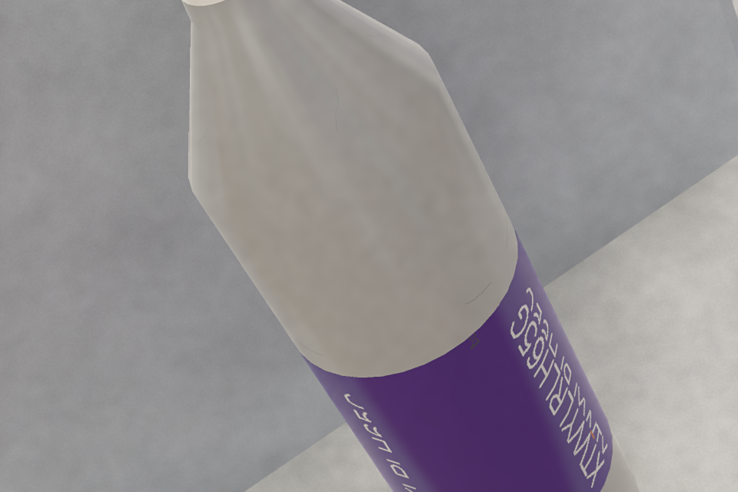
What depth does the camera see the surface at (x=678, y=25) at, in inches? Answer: About 27.3 in from the camera.
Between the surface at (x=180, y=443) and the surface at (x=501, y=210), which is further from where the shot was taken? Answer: The surface at (x=180, y=443), by depth.
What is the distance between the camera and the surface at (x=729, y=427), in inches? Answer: 25.4 in or so.
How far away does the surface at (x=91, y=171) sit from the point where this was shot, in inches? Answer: Somewhere near 23.9 in.
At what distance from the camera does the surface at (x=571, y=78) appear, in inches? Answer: Approximately 26.9 in.
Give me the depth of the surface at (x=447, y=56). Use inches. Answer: Approximately 25.6 in.
